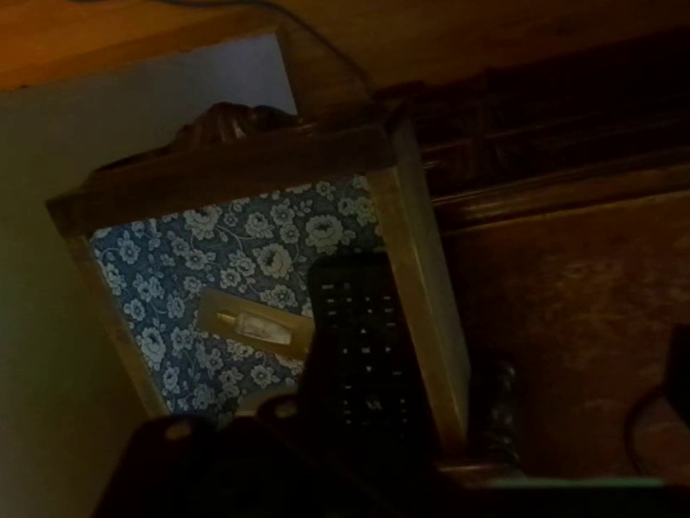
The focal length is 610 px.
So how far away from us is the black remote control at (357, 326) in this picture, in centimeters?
33.1 centimeters.

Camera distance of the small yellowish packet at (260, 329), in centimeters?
37.3 centimeters.

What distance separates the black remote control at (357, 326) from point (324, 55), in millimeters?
989 millimeters.

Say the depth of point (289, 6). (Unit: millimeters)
1204 millimeters.

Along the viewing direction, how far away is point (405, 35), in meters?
1.174 meters.

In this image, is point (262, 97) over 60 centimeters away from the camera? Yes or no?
Yes.

